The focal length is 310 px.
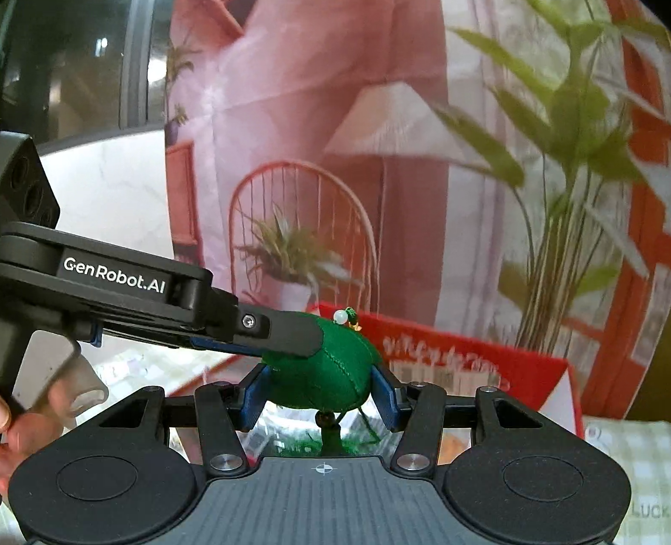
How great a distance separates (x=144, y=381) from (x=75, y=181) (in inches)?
34.70

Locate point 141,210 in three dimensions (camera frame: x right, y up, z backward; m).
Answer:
(-0.697, 0.237, -0.993)

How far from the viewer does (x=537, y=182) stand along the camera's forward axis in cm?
36.5

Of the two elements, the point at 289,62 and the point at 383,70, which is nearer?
the point at 383,70

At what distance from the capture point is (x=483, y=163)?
1.328 ft

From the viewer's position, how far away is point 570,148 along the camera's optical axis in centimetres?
32.0

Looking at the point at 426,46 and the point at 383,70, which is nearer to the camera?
the point at 426,46

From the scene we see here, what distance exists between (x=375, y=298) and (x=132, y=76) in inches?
52.53

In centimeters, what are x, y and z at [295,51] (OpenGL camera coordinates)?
(-7.4, 44.6, -52.7)

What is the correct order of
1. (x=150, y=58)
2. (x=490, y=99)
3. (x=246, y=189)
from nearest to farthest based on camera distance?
(x=490, y=99)
(x=246, y=189)
(x=150, y=58)

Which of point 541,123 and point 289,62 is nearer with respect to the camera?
point 541,123

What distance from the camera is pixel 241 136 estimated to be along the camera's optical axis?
0.675 m

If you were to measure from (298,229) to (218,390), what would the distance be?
57.4cm

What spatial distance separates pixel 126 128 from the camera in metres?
0.993

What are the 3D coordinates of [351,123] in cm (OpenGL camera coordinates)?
(3.0, 25.8, -51.0)

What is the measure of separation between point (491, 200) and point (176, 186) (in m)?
0.872

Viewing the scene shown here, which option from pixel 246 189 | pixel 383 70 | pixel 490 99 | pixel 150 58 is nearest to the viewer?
pixel 490 99

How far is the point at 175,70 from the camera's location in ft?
2.507

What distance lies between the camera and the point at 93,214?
879 millimetres

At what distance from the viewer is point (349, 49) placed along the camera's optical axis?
0.464 metres

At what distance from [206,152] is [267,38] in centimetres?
34.6

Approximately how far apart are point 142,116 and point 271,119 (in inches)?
33.38

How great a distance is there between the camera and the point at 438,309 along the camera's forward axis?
514 mm
